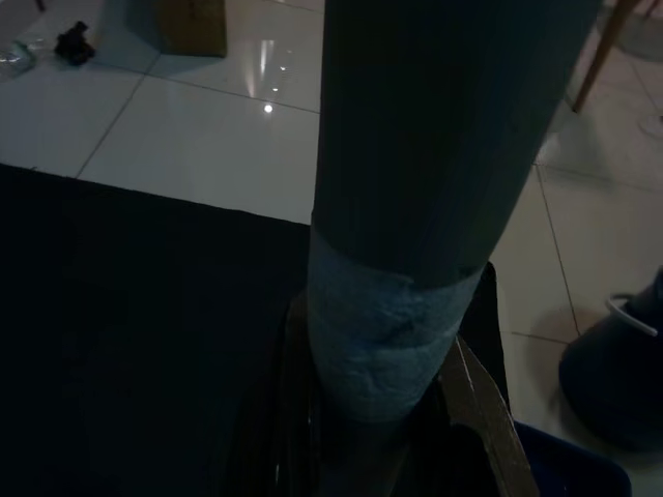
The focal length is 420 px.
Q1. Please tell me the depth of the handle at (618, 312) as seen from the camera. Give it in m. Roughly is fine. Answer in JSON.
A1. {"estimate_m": 0.66}

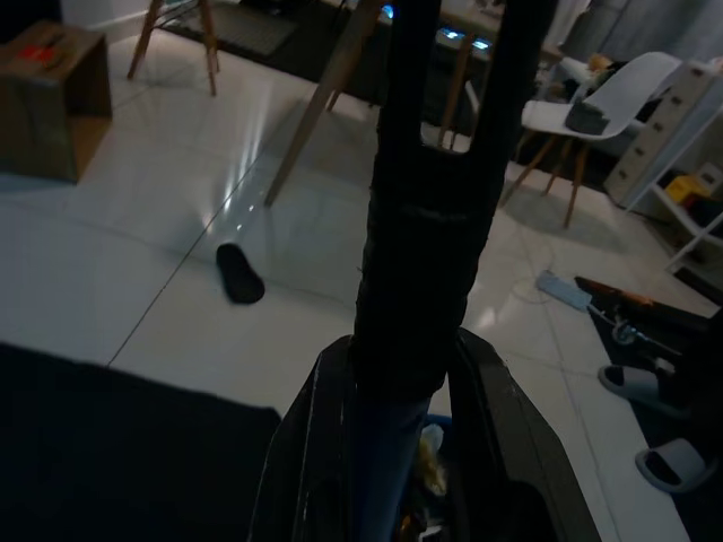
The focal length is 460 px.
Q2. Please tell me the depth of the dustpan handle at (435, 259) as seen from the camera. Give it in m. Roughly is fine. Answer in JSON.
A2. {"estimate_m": 0.08}

